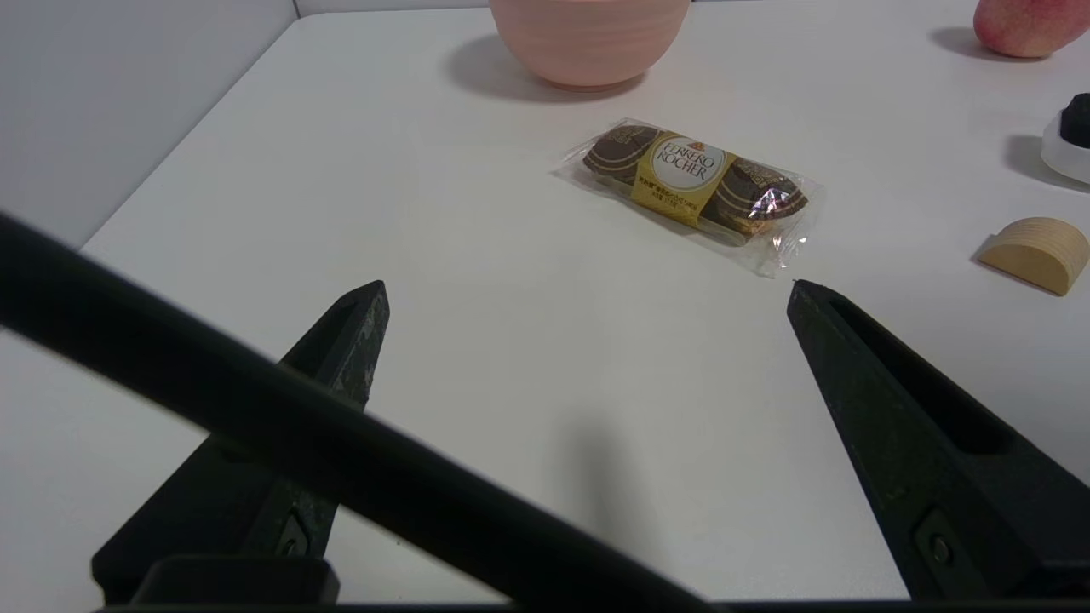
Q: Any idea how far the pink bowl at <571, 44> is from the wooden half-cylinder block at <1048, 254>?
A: 27.6 centimeters
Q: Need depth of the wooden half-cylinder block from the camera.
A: 23.5 centimeters
